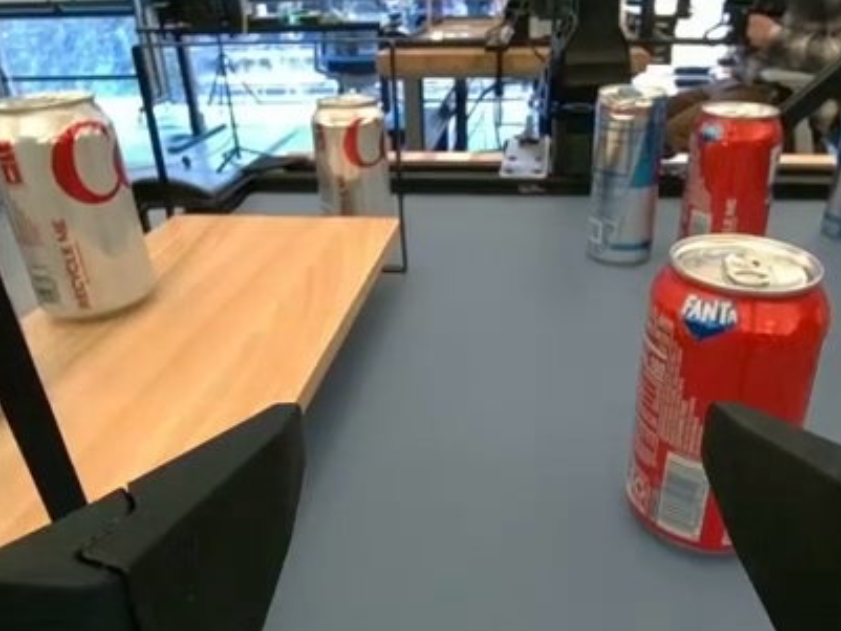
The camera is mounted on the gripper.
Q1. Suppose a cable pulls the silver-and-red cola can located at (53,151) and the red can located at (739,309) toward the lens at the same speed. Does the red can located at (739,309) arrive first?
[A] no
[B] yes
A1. B

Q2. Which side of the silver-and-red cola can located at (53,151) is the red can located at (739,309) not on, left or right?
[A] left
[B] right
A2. A

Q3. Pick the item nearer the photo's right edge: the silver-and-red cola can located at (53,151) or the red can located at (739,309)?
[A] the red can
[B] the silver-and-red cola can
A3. A

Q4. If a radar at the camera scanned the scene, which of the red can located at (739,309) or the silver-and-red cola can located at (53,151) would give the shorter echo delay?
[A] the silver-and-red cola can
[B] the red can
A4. B

